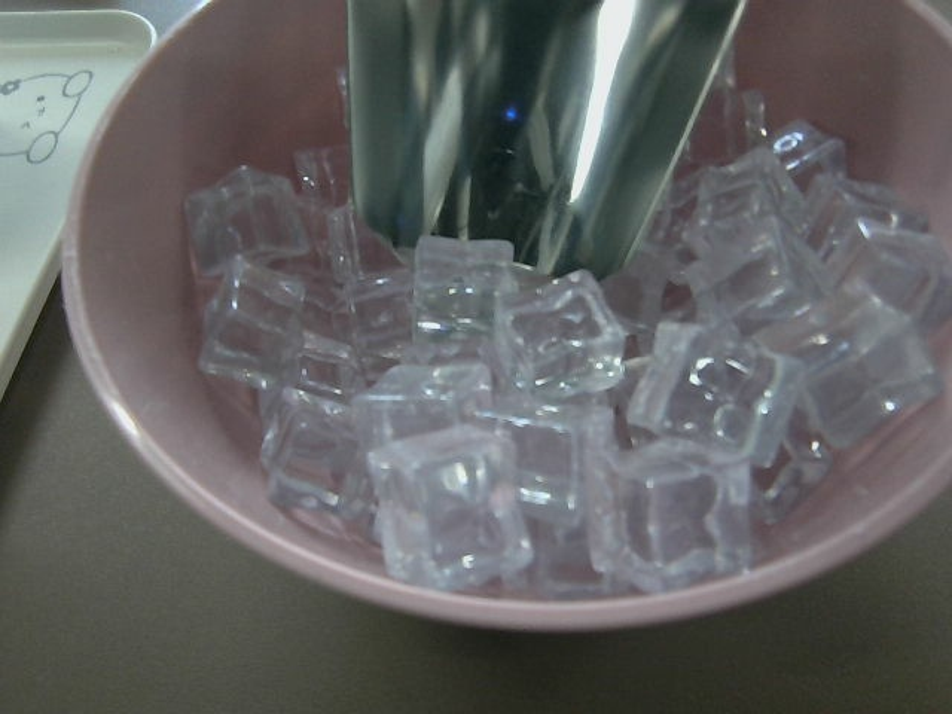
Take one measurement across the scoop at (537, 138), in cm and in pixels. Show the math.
Actual span ≈ 6.5 cm
Edges: (351, 138), (686, 138)
Span in pixels = 686 − 351 = 335 px
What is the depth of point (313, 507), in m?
0.155
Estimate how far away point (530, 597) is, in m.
0.105
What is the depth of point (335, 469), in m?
0.160
